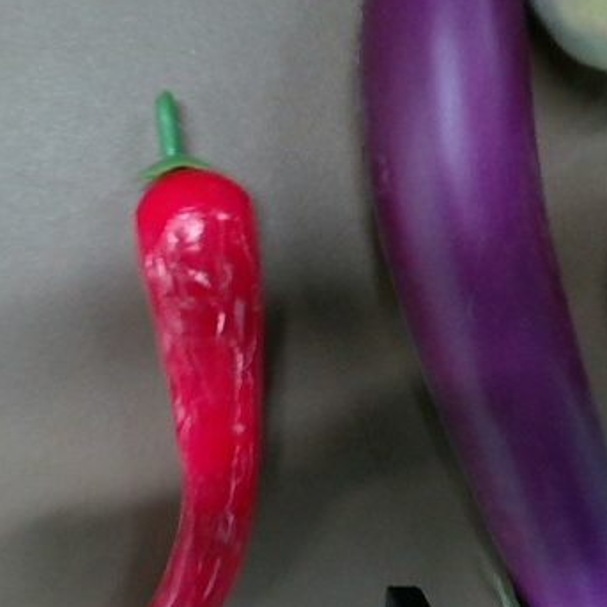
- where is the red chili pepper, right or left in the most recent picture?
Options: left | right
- left
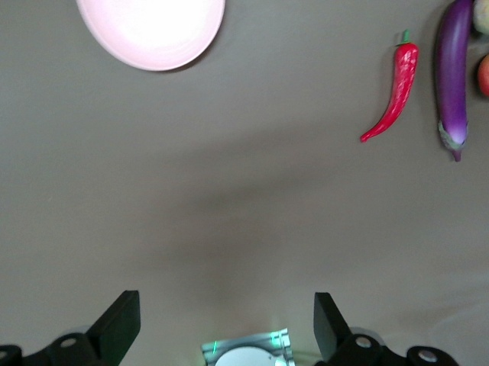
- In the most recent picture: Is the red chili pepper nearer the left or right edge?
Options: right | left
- right
